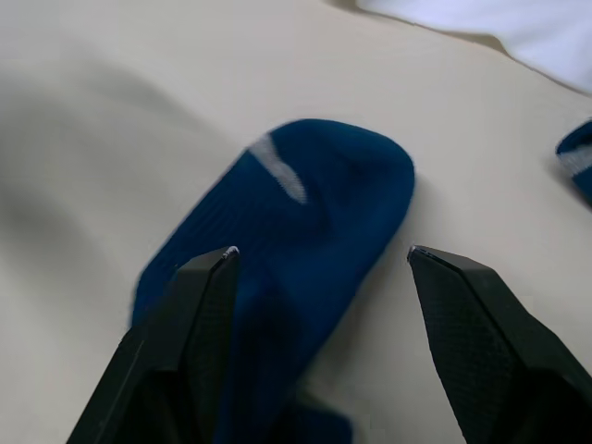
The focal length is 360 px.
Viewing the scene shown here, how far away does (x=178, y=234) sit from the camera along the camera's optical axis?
0.137m

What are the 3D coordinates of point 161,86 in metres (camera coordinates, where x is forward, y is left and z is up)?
(0.186, 0.070, 0.070)

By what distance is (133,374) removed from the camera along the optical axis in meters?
0.059

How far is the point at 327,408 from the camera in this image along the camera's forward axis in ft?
0.318

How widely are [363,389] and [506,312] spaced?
4.6 centimetres

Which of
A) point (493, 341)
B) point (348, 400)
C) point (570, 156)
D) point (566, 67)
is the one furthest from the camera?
point (566, 67)

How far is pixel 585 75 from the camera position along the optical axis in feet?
0.470

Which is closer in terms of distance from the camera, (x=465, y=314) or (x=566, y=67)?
(x=465, y=314)

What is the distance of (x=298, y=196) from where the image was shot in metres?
0.133

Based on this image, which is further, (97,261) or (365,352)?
(97,261)

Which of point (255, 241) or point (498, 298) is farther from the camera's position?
point (255, 241)

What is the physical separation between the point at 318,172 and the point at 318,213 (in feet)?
0.057

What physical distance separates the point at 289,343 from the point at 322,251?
0.104 ft

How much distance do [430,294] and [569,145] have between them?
0.275 ft

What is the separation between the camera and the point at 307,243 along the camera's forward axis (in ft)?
0.405

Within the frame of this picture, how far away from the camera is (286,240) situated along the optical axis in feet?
0.412

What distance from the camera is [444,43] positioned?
0.169m

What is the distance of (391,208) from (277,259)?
4.3cm

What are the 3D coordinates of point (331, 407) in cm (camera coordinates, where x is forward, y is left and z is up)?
(9.6, -1.0, -5.0)

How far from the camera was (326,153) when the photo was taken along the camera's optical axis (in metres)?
0.139

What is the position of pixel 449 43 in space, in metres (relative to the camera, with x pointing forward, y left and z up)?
(0.169, -0.073, 0.085)

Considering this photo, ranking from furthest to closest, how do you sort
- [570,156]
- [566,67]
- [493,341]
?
[566,67]
[570,156]
[493,341]
